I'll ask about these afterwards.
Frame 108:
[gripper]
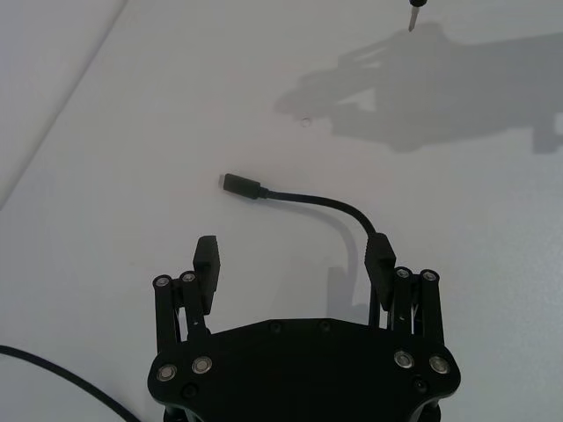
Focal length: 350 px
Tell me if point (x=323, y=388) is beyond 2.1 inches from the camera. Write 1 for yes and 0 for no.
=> 1
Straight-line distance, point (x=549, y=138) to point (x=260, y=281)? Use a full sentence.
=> The actual distance between point (x=549, y=138) and point (x=260, y=281) is close to 7.3 inches.
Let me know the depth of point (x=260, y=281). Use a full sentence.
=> From the lens, point (x=260, y=281) is about 8.6 inches away.
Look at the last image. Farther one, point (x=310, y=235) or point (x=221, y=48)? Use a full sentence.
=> Between point (x=310, y=235) and point (x=221, y=48), the one lying at greater depth is point (x=221, y=48).
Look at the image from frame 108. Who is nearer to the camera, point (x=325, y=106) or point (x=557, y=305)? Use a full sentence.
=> The nearer to the camera, of point (x=325, y=106) and point (x=557, y=305), is point (x=557, y=305).
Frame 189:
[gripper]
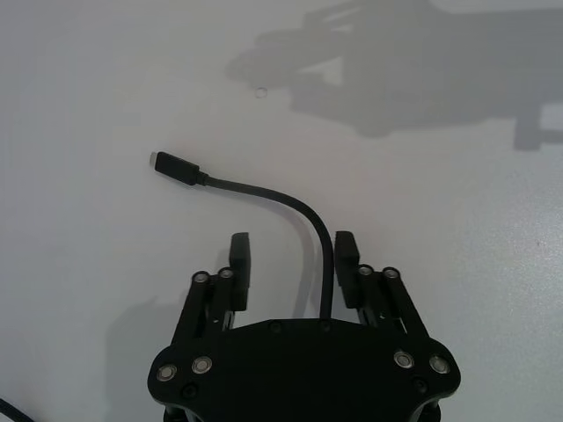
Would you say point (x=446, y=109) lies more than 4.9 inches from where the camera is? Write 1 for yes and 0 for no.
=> 1
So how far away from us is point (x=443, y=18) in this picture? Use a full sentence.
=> The estimated depth of point (x=443, y=18) from the camera is 7.2 inches.
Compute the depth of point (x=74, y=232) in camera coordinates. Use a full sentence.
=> Relative to the camera, point (x=74, y=232) sits at a depth of 8.4 inches.
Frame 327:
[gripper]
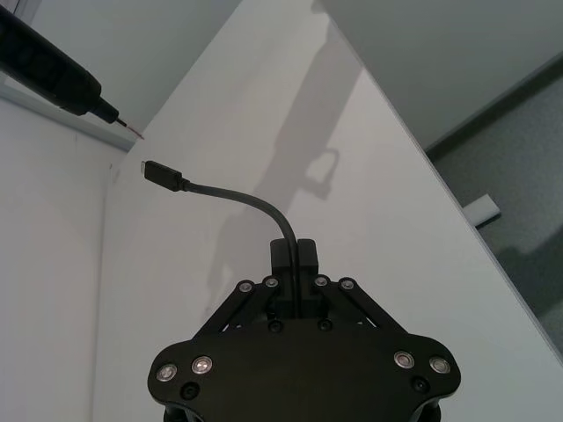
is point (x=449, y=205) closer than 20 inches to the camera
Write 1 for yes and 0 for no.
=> 1
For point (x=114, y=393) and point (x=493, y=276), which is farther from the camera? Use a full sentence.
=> In this photo, of point (x=114, y=393) and point (x=493, y=276), the more distant one is point (x=114, y=393).
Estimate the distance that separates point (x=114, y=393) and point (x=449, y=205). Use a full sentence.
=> The distance separating point (x=114, y=393) and point (x=449, y=205) is roughly 18.8 inches.
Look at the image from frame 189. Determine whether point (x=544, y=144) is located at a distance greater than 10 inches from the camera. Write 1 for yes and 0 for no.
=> 0
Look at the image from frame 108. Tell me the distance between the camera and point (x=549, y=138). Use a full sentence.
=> The camera sees point (x=549, y=138) at a depth of 7.6 inches.
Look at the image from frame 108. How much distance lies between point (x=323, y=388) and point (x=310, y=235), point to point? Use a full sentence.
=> The vector from point (x=323, y=388) to point (x=310, y=235) has a length of 5.1 inches.
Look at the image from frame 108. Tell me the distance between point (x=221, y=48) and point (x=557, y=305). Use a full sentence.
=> As the crow flies, point (x=221, y=48) to point (x=557, y=305) is 11.5 inches.
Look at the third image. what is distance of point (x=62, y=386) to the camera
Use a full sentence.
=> The distance between the lens and point (x=62, y=386) is 19.7 inches.
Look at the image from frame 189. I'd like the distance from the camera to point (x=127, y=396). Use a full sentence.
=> From the lens, point (x=127, y=396) is about 7.2 inches away.
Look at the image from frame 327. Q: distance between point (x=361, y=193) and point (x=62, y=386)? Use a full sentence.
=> The 3D distance between point (x=361, y=193) and point (x=62, y=386) comes to 20.3 inches.
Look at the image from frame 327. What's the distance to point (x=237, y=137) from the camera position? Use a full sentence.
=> The camera depth at point (x=237, y=137) is 18.0 inches.
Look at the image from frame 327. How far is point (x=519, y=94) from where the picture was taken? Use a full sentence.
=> Looking through the camera, point (x=519, y=94) is about 41.0 inches away.
